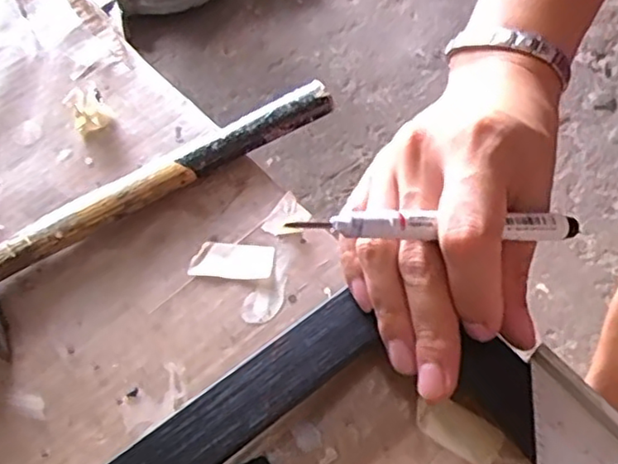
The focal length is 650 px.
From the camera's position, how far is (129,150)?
34.9 centimetres

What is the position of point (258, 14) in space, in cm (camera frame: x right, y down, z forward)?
(-11.7, -50.2, 150.7)

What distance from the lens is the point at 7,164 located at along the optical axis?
0.35 m

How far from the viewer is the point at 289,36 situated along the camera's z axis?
1480 mm

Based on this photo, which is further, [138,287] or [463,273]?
[138,287]

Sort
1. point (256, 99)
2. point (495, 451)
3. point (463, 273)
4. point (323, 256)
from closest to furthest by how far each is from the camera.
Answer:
1. point (463, 273)
2. point (495, 451)
3. point (323, 256)
4. point (256, 99)

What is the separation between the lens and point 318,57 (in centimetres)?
145.6

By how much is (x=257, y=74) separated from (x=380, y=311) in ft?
4.21

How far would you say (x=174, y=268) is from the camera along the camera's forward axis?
311 mm

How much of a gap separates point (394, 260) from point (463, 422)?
0.235 ft

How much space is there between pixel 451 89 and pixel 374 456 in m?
0.18

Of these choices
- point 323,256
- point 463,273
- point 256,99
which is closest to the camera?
point 463,273

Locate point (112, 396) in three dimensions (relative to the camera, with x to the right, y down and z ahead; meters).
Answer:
(-0.086, 0.072, 0.282)

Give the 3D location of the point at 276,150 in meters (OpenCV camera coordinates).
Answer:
(-0.063, -0.159, 1.271)

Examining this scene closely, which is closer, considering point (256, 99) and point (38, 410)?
point (38, 410)

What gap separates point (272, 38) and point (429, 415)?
133.2 cm

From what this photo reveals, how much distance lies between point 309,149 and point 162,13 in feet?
1.64

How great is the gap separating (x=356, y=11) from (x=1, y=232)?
128.8 centimetres

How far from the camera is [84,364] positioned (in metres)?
0.29

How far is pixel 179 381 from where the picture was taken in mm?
283

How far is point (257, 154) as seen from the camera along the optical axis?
4.130 ft

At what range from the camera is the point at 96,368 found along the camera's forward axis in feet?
0.94

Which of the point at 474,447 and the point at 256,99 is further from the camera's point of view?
the point at 256,99
